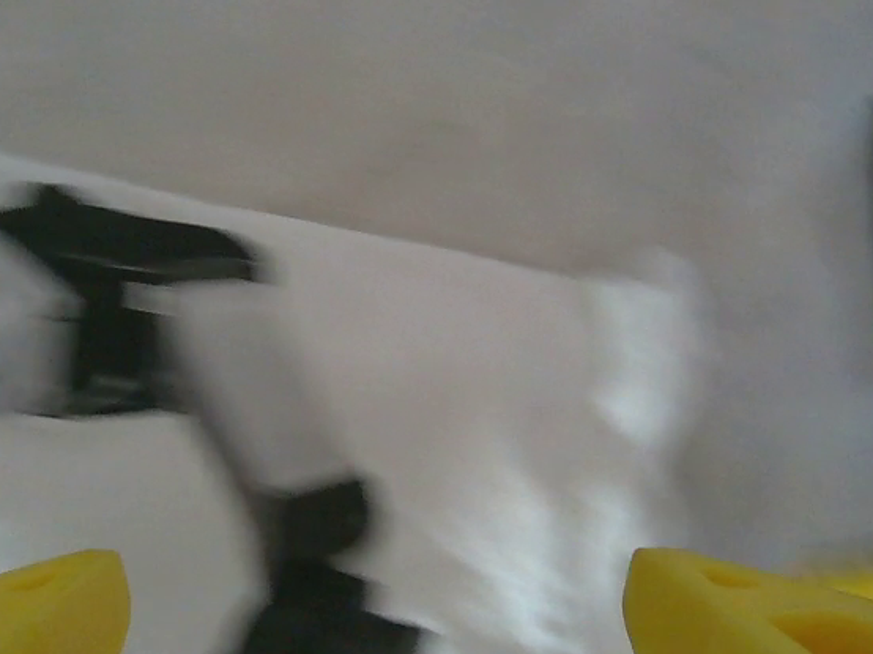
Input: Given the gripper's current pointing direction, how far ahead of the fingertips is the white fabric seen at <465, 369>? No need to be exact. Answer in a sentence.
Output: The white fabric seen at <465, 369> lies ahead of the gripper tips, along the gripper axis, by 15 cm.
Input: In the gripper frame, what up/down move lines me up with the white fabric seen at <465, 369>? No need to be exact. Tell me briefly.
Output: Go 4 cm down.
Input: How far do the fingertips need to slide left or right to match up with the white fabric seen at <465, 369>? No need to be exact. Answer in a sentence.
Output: The horizontal offset in the image from the tool tip to the white fabric seen at <465, 369> is 4 cm right.
